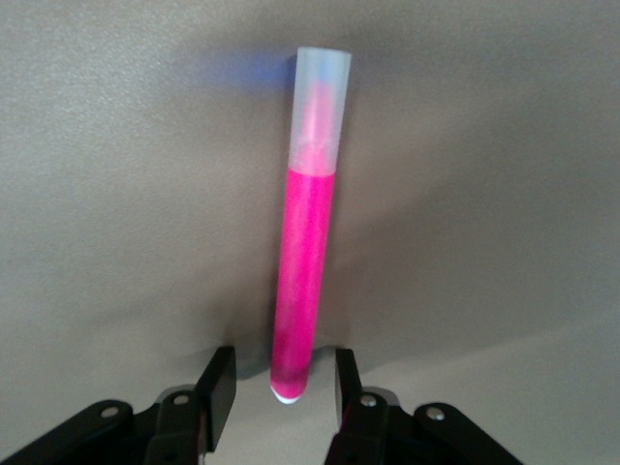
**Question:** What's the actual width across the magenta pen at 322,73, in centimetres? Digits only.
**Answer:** 1.5

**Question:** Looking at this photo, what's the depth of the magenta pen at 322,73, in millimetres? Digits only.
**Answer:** 107

